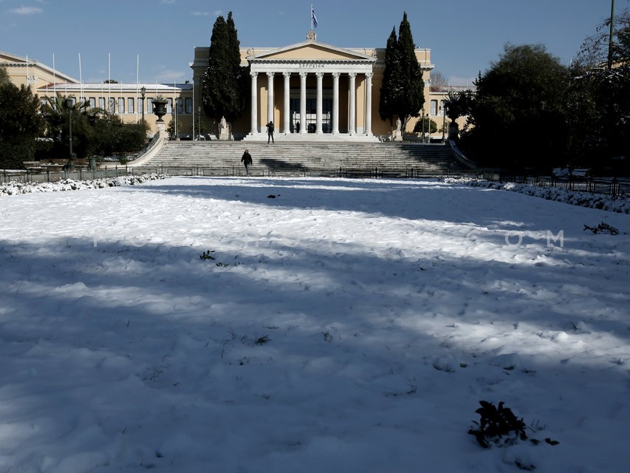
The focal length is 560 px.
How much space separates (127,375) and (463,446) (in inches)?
101

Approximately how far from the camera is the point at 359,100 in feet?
223

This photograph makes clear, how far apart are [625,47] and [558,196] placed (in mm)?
16392

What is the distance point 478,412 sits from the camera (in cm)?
347

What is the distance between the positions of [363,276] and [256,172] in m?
34.3

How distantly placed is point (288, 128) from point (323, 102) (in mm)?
7621

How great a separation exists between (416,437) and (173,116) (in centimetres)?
8011

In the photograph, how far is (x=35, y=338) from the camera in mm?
5220

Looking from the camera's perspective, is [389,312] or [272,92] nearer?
[389,312]

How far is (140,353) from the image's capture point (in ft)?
15.9

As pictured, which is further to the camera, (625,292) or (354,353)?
(625,292)

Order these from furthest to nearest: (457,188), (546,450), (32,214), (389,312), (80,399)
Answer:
(457,188)
(32,214)
(389,312)
(80,399)
(546,450)

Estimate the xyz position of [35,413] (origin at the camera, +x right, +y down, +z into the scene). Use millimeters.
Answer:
(-1826, 1154, 3714)

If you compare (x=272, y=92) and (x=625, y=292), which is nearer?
(x=625, y=292)

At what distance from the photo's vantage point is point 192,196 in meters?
20.0

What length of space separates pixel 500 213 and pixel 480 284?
29.5ft

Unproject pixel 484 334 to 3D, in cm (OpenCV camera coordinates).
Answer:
(164, 95, 539)

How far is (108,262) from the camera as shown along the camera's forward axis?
8.41 m

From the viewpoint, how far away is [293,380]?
4.30 meters

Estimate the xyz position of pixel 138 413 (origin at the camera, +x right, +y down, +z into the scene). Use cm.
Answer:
(-116, 117, 374)

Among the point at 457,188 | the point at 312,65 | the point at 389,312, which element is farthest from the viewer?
the point at 312,65

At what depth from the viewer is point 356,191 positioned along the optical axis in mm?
24274

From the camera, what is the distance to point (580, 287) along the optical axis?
282 inches
